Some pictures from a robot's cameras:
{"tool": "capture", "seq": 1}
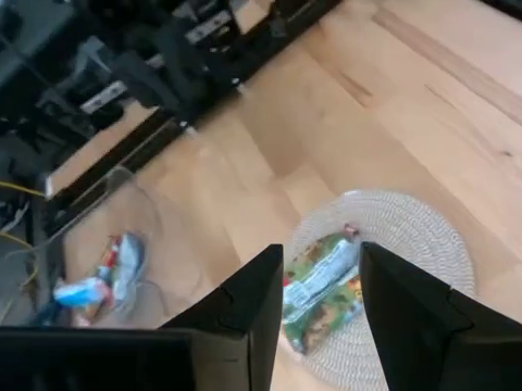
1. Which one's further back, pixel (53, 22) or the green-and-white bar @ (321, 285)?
Pixel (53, 22)
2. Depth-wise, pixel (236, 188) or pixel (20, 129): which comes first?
Pixel (236, 188)
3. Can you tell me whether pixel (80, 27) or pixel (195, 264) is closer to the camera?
Pixel (195, 264)
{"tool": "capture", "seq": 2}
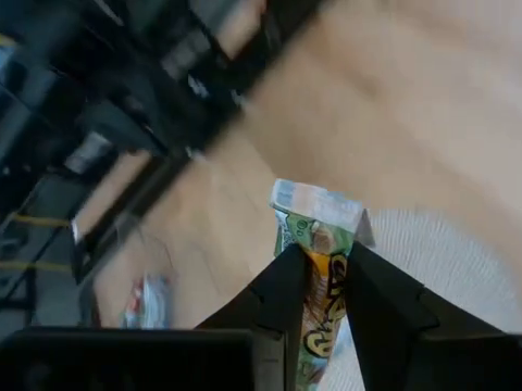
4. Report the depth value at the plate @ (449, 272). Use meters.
Around 0.287 metres
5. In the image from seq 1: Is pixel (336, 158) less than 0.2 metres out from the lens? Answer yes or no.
No
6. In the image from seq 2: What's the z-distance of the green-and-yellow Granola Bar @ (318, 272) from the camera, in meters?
Around 0.098 metres
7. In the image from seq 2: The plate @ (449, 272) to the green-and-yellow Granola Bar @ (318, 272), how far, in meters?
Around 0.241 metres
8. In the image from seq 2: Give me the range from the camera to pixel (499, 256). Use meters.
Around 0.270 metres
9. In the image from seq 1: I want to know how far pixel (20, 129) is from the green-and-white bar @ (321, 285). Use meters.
Around 0.853 metres
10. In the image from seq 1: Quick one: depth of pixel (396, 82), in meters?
Around 0.439 metres
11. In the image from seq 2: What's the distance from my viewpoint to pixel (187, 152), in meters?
Around 0.578 metres
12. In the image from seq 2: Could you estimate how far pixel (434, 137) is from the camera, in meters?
Around 0.339 metres
